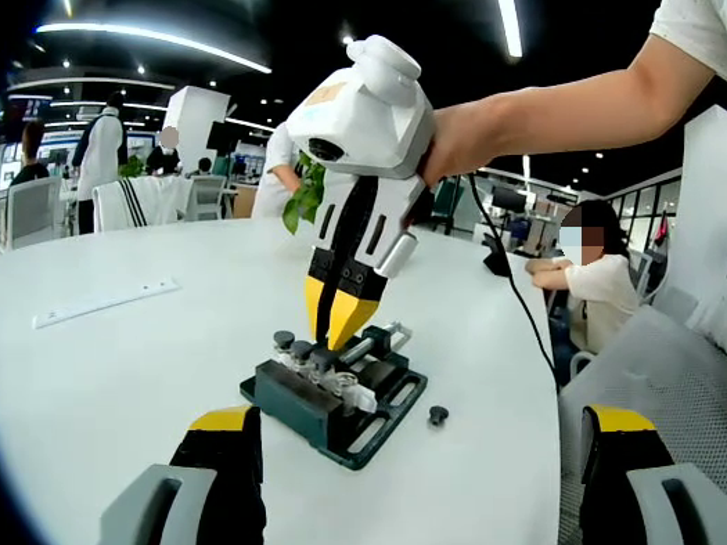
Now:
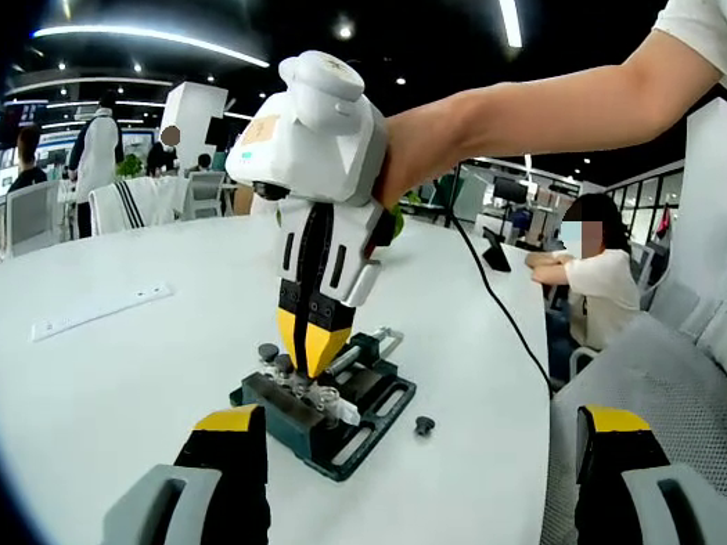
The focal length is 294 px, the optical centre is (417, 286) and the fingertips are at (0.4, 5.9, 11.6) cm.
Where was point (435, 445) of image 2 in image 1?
[448, 435]
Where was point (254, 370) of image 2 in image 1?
[267, 357]
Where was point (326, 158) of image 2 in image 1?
[382, 125]
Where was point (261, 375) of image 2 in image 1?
[275, 362]
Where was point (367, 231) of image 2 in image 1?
[409, 202]
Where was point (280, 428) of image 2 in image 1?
[295, 415]
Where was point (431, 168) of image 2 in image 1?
[471, 155]
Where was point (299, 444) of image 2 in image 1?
[315, 431]
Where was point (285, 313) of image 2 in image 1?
[314, 281]
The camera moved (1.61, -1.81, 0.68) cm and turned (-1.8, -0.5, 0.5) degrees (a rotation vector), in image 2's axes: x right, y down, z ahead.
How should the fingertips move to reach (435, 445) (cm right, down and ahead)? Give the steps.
Match in image 1: (448, 435)
Lens distortion: too large to triangulate
Depth by eye: about 24.2 cm
Right of the camera: about 1.6 cm
Down from the camera: about 14.7 cm
From the fingertips = (right, down, depth) - fingertips = (1.6, 14.7, 24.2) - (0.4, 5.9, 11.6) = (1.2, 8.8, 12.6) cm
Between the fingers? no
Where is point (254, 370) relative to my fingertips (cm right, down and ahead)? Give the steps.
Match in image 1: (267, 357)
Lens distortion: too large to triangulate
Depth by eye: about 27.9 cm
Right of the camera: about -18.0 cm
Down from the camera: about 9.3 cm
From the fingertips = (right, down, depth) - fingertips = (-18.0, 9.3, 27.9) - (0.4, 5.9, 11.6) = (-18.4, 3.4, 16.3) cm
Between the fingers? no
